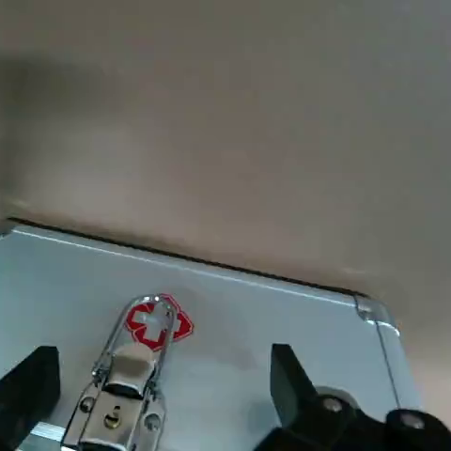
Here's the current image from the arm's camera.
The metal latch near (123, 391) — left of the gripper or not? yes
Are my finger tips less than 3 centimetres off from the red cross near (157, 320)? yes
